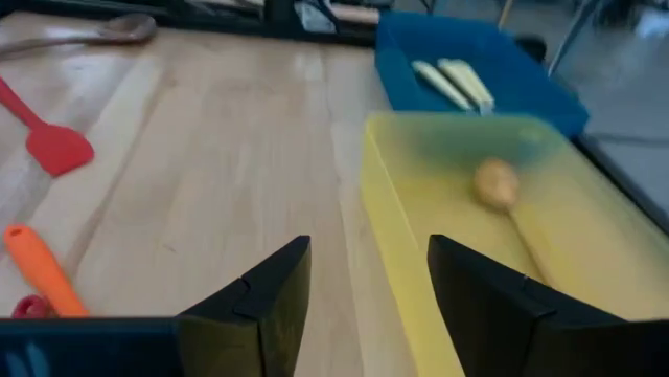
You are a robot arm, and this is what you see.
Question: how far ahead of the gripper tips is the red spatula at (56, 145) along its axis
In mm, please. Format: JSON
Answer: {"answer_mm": 192}

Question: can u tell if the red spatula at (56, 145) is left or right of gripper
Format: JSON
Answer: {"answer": "left"}

